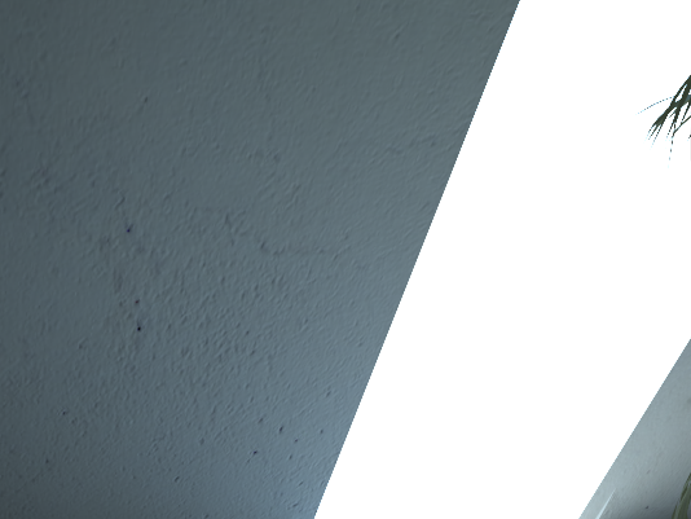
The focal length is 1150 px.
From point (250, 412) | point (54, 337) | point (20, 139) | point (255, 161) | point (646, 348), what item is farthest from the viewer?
point (646, 348)

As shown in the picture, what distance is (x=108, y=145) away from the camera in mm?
1591

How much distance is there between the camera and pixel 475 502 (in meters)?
2.80

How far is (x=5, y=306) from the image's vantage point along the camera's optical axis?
5.69 feet

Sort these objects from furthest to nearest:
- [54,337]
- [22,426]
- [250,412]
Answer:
[250,412] → [22,426] → [54,337]

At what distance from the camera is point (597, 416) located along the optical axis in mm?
2564

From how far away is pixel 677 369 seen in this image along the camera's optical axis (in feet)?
7.66

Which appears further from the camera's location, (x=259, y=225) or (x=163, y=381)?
(x=163, y=381)

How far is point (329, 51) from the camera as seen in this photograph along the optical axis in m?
1.59

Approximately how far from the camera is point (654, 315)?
238 cm

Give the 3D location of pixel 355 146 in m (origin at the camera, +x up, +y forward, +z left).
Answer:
(0.17, 1.71, -0.01)

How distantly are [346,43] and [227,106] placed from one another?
0.62ft

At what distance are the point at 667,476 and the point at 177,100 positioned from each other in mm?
1585

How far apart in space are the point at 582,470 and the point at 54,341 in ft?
4.36

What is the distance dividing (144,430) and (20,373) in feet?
0.88

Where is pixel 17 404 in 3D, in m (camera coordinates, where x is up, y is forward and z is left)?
(-0.24, 1.88, 0.54)

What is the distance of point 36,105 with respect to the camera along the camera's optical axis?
59.8 inches

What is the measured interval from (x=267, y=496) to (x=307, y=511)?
11 centimetres

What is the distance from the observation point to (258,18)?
59.9 inches

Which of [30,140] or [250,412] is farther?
[250,412]

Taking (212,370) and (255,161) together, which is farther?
(212,370)

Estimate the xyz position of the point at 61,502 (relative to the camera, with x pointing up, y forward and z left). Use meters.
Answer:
(-0.44, 2.08, 0.51)

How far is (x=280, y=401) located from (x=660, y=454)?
962 mm
